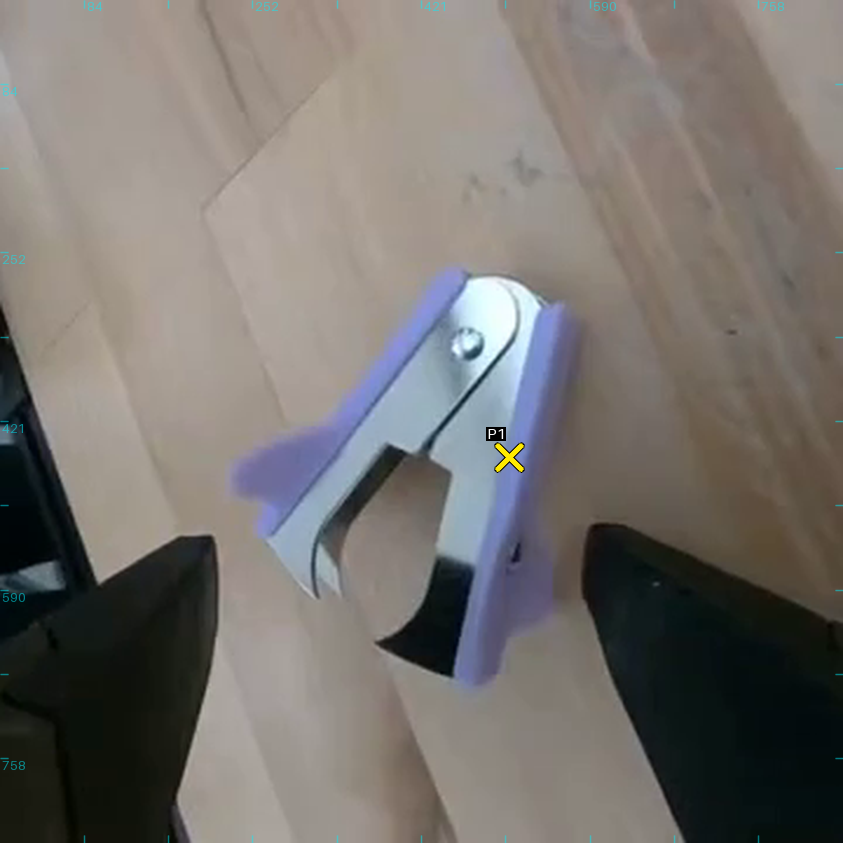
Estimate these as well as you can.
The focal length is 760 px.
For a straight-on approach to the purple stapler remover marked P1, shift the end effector 1.2 cm to the right and 1.8 cm up.
